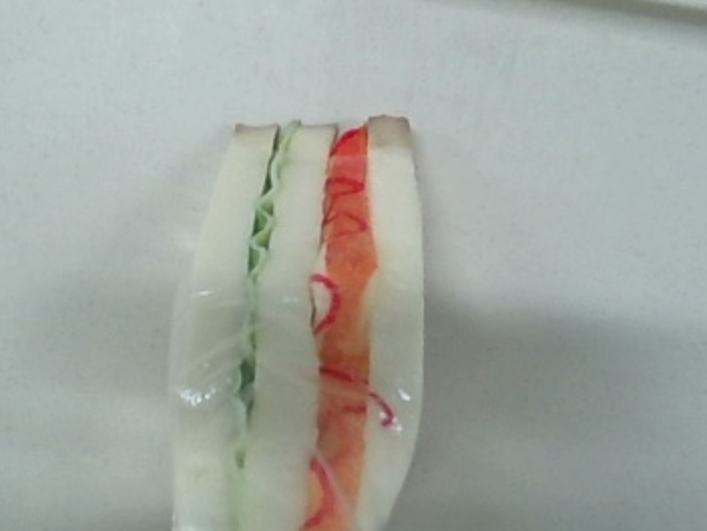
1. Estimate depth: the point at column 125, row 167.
208 mm
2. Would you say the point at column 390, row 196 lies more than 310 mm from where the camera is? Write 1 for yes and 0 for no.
0
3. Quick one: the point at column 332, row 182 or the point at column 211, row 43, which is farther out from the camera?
the point at column 211, row 43
